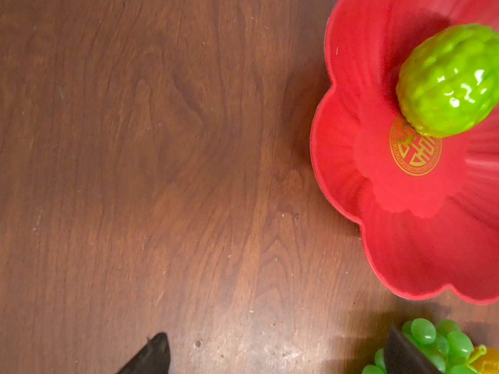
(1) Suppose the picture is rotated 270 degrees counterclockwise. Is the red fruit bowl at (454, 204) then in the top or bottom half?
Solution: bottom
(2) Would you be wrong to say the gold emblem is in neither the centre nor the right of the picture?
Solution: yes
